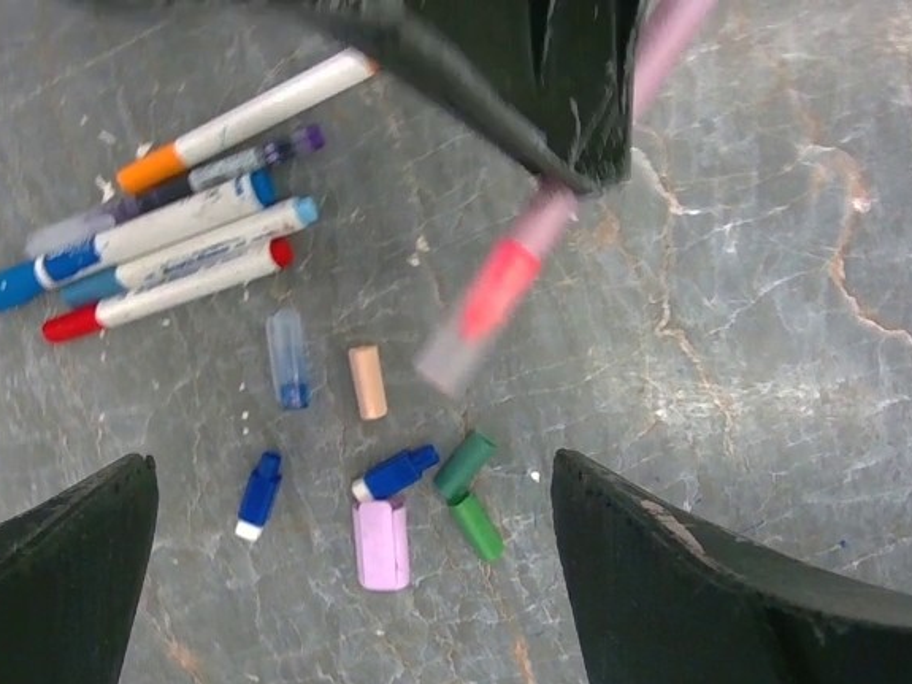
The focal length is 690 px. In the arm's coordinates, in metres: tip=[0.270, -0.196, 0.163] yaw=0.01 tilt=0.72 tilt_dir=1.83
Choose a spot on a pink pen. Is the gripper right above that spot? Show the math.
Pink pen: at (456, 349)
Where the gripper would land: (431, 359)
Gap right in the image ≈ 0.019 m
Gap up in the image ≈ 0.022 m
Image right, in the arm's axes = (cos(yaw), sin(yaw)) = (cos(0.01), sin(0.01)) = (1.000, 0.010)
Image up, in the arm's axes = (-sin(yaw), cos(yaw)) = (-0.010, 1.000)
Move = gap right * image right + gap up * image up = 0.019 * (1.000, 0.010) + 0.022 * (-0.010, 1.000) = (0.019, 0.022) m
Goal = tip + move = (0.270, -0.196) + (0.019, 0.022) = (0.289, -0.174) m
Length of the move = sqrt(0.019^2 + 0.022^2) = 0.029 m
Lined up (within 0.02 m)? 0.029 >= 0.02, so no
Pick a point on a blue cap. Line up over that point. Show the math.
Blue cap: at (91, 289)
Where the gripper would land: (431, 359)
Gap right in the image ≈ -0.150 m
Gap up in the image ≈ 0.030 m
Image right, in the arm's axes = (cos(yaw), sin(yaw)) = (cos(0.01), sin(0.01)) = (1.000, 0.010)
Image up, in the arm's axes = (-sin(yaw), cos(yaw)) = (-0.010, 1.000)
Move = gap right * image right + gap up * image up = -0.150 * (1.000, 0.010) + 0.030 * (-0.010, 1.000) = (-0.150, 0.028) m
Goal = tip + move = (0.270, -0.196) + (-0.150, 0.028) = (0.120, -0.168) m
Length of the move = sqrt((-0.150)^2 + 0.028^2) = 0.153 m
Lined up to begin with (within 0.02 m)? 0.153 >= 0.02, so no
